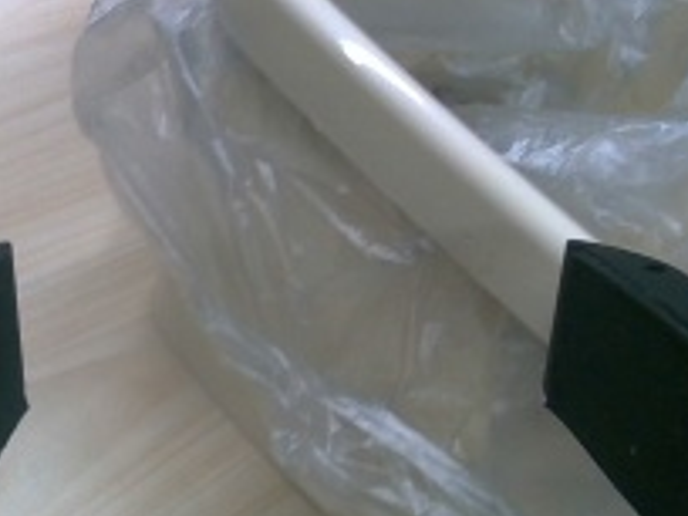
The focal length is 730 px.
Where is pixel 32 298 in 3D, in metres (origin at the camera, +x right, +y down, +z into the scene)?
(-0.108, 0.014, 0.240)

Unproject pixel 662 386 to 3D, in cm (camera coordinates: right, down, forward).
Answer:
(3.1, 1.3, 7.9)

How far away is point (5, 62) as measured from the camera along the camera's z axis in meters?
0.286

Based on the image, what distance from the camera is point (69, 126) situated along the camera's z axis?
0.282 m

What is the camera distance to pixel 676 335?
0.254ft

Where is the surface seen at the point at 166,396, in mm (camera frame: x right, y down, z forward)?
(-60, 47, 242)

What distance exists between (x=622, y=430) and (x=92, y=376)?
0.620 feet

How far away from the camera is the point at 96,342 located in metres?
0.241

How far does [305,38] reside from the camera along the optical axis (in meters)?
0.133

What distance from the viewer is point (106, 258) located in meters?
0.259

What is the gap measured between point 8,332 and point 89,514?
0.145 m

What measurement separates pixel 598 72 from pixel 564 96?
0.011m

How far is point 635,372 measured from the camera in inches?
3.25

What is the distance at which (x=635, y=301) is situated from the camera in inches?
3.22

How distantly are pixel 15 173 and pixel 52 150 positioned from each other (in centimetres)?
1.9

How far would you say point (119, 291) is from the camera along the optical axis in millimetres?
254
